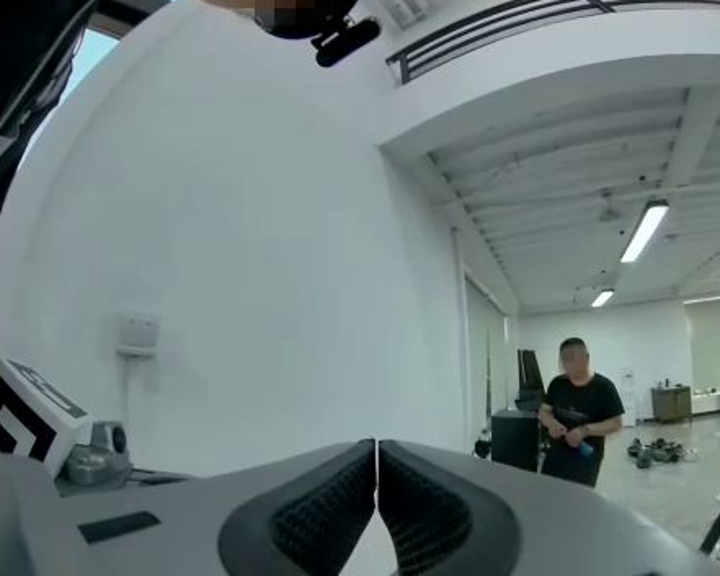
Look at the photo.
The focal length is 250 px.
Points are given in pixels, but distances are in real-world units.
Can you estimate how far the spot at pixel (467, 212) is from the spot at pixel (510, 363)? A rough figure will do.
392 cm.
Can you estimate how far the spot at pixel (480, 149) is from the spot at pixel (520, 361)? A rough figure will do.
461 cm.
Can you estimate how far the spot at pixel (541, 359) is from the spot at pixel (451, 374)? A rough figure will do.
433 cm.
the depth at the spot at pixel (510, 363)? A rough figure will do.
453 cm.
Find the depth of the spot at pixel (451, 374). A rough figure will do.
161 cm.
If you measured from the camera, how much farther would the spot at pixel (520, 361) be than the spot at pixel (480, 149)? A rough figure will do.
291 cm.
What's the distance from my viewpoint to the spot at pixel (467, 212)? A rough figure will do.
222 cm.
Which one is farther, camera-wise: the spot at pixel (541, 359) or the spot at pixel (281, 111)?
The spot at pixel (541, 359).
